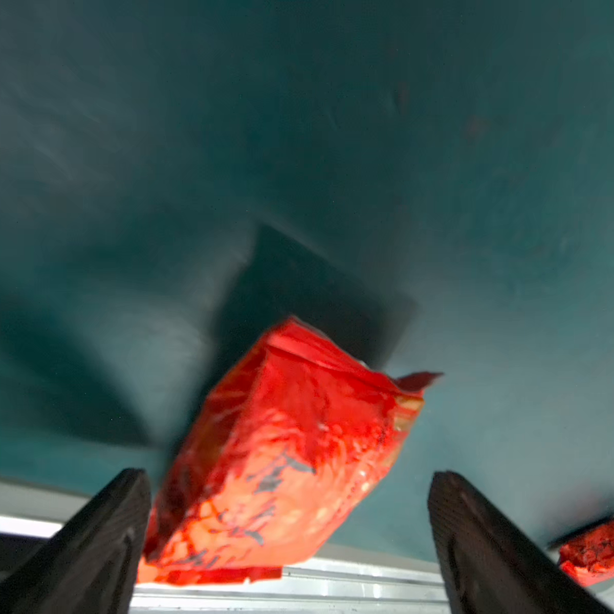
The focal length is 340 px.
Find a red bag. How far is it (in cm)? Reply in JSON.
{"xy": [293, 442], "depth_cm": 7.8}
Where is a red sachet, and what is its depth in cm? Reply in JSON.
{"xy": [608, 548], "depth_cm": 27.6}
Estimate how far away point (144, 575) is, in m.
0.104
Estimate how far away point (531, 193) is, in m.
0.086
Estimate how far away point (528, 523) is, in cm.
24.6
